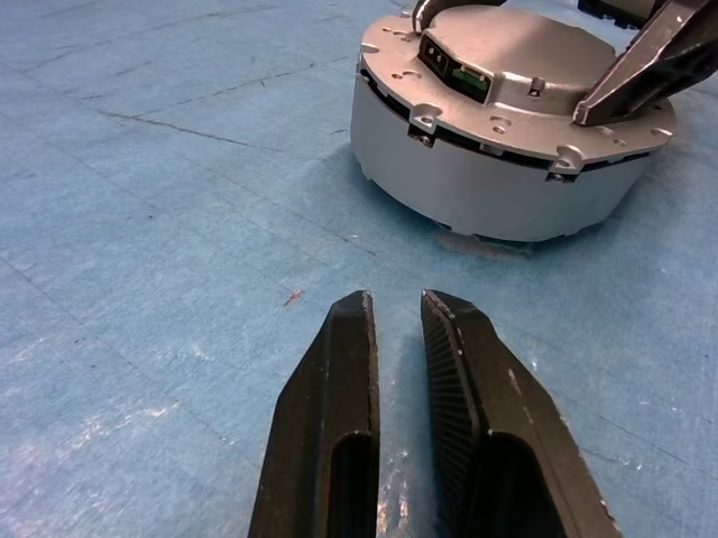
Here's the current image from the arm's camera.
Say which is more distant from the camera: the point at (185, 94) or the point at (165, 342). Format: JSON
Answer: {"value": "point at (185, 94)"}
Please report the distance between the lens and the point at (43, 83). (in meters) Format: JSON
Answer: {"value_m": 0.185}
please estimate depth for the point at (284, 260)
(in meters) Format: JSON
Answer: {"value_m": 0.124}
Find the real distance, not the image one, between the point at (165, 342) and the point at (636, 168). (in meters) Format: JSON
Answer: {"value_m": 0.132}
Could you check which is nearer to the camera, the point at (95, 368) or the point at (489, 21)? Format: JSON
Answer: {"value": "point at (95, 368)"}
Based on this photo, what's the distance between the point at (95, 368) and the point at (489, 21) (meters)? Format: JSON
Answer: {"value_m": 0.147}
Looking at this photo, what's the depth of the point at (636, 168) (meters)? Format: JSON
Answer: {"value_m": 0.122}
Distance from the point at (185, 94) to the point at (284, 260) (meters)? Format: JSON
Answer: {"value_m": 0.110}
